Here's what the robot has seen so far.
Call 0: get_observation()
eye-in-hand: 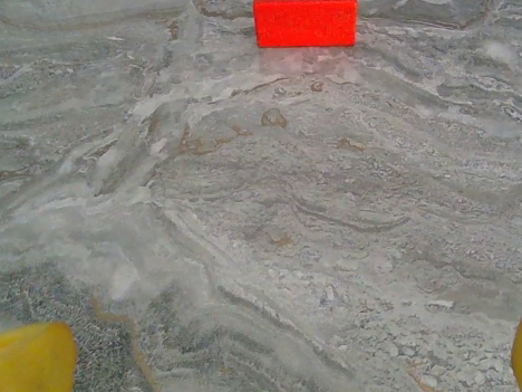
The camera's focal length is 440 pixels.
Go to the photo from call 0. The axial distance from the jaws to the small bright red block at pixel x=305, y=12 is 202 mm.
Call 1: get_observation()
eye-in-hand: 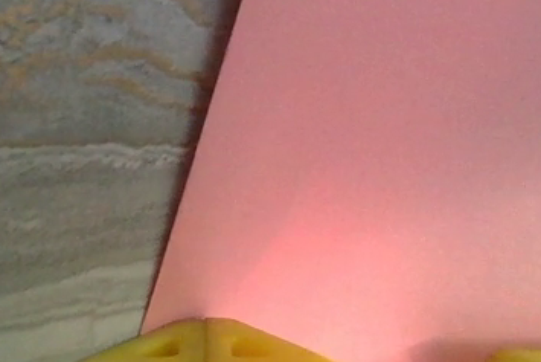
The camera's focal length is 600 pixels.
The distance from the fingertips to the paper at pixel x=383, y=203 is 42 mm.
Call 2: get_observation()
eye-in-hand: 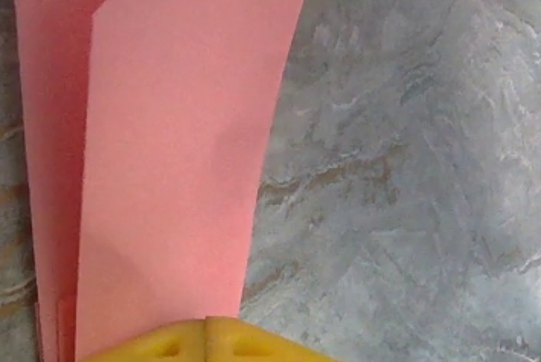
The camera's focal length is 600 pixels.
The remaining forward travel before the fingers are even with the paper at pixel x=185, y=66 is 18 mm.
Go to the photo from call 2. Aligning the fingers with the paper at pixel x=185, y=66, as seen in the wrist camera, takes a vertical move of 41 mm up.
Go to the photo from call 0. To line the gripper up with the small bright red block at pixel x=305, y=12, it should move 8 mm right and 50 mm up.
